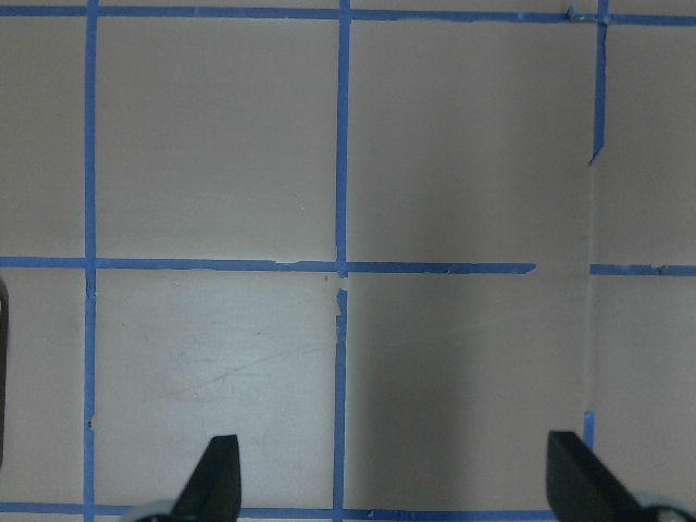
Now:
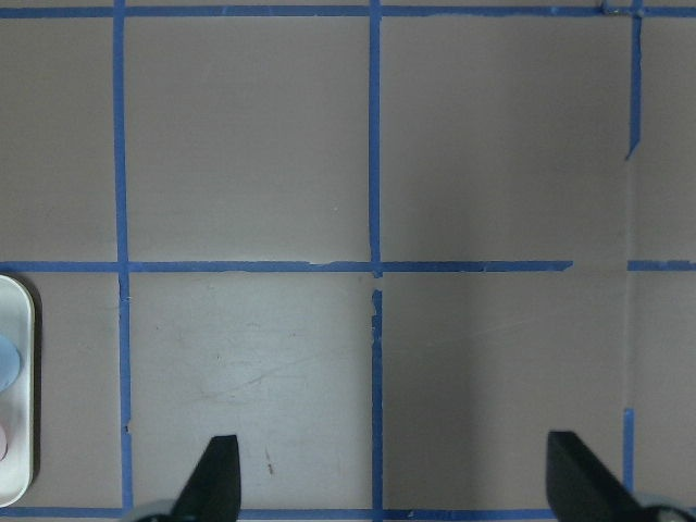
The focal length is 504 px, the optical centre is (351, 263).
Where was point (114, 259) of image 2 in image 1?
[82, 255]
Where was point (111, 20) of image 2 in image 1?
[84, 19]
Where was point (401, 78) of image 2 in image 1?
[369, 81]
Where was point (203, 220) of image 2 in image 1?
[171, 217]
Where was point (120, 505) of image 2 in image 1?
[81, 500]
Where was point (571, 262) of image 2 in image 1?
[534, 265]
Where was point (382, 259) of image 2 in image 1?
[347, 259]
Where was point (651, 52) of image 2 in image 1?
[616, 60]
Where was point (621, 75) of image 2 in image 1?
[585, 82]
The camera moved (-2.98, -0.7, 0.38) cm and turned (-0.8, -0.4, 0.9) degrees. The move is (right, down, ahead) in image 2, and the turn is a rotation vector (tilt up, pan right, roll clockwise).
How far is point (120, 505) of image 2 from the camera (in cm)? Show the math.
Same point in image 1: (81, 500)
Lens distortion: small
Without the rotation = (81, 500) rotated by (0.8, 0.4, -0.9) degrees = (91, 495)
Shift in x = 91 - 120 = -29 px
Pixels from centre = 91 - 351 = -260 px
Depth = (focal length · move right - pixels from centre · move ahead) / shift = (504 · (-2.98) - (-260) · 0.38) / (-29) = (-1501.92 - (-98.8)) / (-29) = -1403.12 / (-29) = 48.4 cm
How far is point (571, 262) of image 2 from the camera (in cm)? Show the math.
Same point in image 1: (534, 265)
Lens distortion: small
Without the rotation = (534, 265) rotated by (0.8, 0.4, -0.9) degrees = (538, 255)
Shift in x = 538 - 571 = -33 px
Pixels from centre = 538 - 351 = 187 px
Depth = (focal length · move right - pixels from centre · move ahead) / shift = (504 · (-2.98) - 187 · 0.38) / (-33) = (-1501.92 - 71.06) / (-33) = -1572.98 / (-33) = 47.7 cm
